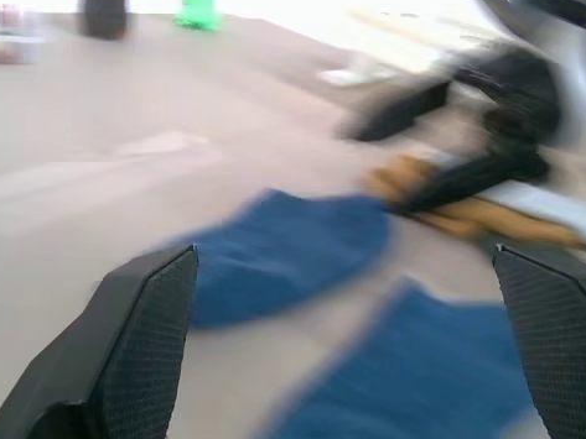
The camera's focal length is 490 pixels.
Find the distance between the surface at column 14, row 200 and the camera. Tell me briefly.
About 27.9 centimeters from the camera.
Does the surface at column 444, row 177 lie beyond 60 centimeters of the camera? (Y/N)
N
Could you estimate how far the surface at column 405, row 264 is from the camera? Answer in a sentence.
The depth is 29.3 centimeters.
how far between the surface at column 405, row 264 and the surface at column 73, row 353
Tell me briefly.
25.0 centimeters
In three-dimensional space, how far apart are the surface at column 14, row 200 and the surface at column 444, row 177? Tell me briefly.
Around 24.7 centimeters.
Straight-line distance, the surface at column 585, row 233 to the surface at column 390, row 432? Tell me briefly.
Somewhere around 26.1 centimeters.
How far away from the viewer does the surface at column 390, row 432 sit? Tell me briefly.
Roughly 18.0 centimeters.
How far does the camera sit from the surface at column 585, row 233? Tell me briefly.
35.5 centimeters.
